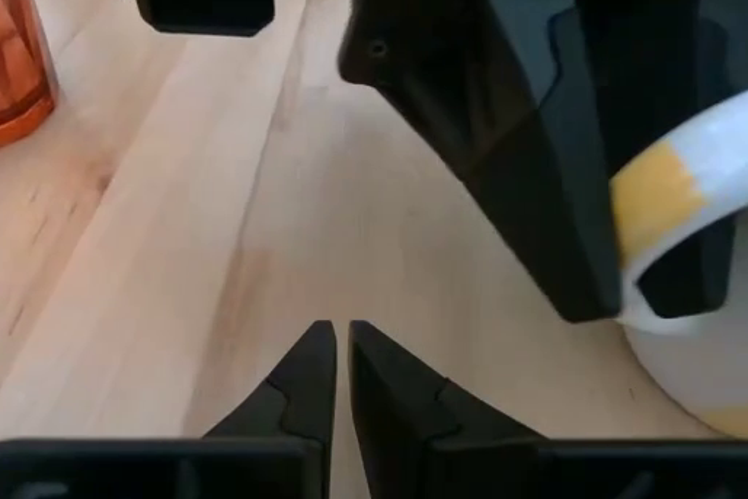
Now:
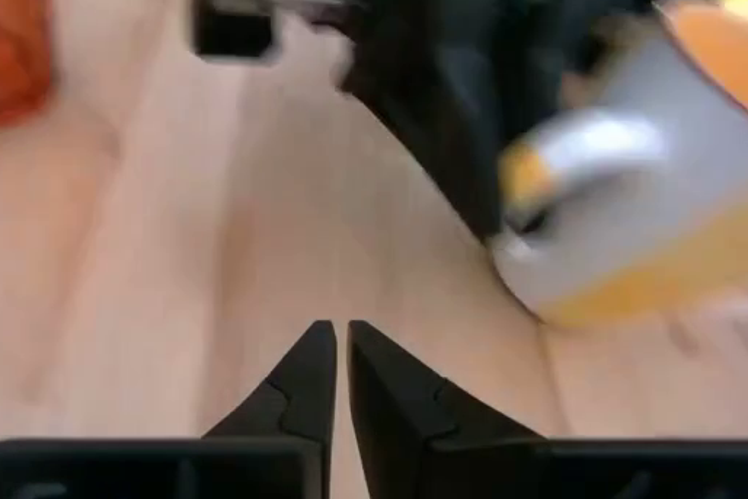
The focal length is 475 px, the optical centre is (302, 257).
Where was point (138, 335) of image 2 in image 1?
hidden
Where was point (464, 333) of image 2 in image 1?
hidden
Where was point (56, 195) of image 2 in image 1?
[21, 234]
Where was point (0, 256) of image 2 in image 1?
out of view
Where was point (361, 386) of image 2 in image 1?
on the gripper
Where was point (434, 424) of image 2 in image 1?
on the gripper
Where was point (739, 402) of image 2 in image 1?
out of view
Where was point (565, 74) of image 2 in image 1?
moved
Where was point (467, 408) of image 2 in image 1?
on the gripper
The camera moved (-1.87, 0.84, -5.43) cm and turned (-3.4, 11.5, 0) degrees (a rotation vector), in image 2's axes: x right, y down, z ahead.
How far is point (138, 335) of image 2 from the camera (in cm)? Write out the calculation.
In image 1: hidden, so can't triangulate
Depth: about 15.3 cm
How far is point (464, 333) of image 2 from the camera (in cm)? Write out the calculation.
In image 1: hidden, so can't triangulate
Depth: about 18.5 cm
